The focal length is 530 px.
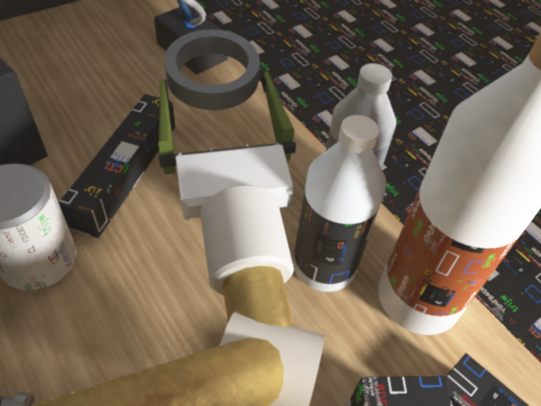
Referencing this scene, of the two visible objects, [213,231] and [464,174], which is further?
[213,231]

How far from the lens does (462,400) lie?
1.447ft

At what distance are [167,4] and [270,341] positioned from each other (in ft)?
2.202

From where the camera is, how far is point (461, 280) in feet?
1.439

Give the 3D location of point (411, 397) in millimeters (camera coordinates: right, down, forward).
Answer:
(110, 151, 405)

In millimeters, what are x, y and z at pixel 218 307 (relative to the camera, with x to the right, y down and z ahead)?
(-52, 104, 527)

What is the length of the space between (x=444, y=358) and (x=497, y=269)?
38.31 inches

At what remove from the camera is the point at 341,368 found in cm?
49.4

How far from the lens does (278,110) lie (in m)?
0.508

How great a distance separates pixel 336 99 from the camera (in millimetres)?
1771

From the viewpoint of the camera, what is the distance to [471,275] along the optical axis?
43.2cm

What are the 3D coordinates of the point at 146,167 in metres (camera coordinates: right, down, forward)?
(-0.148, -0.043, 0.635)

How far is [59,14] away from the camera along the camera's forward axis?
824 mm

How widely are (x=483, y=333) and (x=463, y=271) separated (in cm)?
13.5

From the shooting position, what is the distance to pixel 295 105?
5.699 feet

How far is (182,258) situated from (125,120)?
184 millimetres

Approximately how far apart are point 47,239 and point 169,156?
0.436 ft

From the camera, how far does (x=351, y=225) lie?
1.493ft

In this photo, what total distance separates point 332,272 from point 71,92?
440 mm
